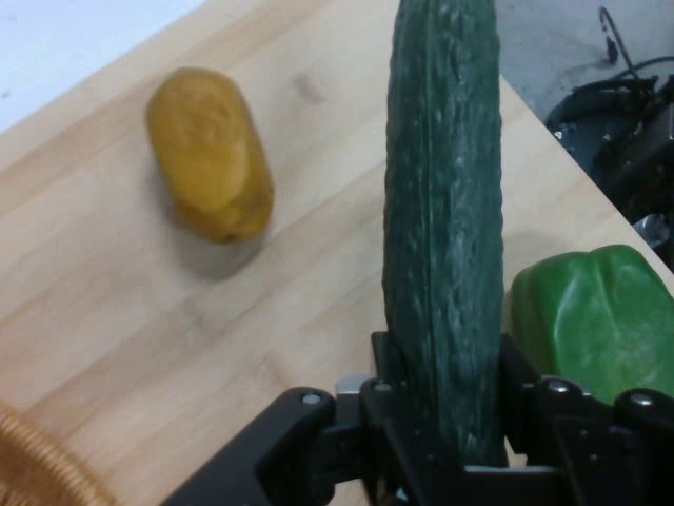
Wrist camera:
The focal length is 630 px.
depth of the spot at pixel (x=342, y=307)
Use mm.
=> ~335 mm
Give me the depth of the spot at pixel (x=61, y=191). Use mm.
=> ~349 mm
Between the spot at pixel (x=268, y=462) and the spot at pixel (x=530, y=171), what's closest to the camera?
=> The spot at pixel (x=268, y=462)
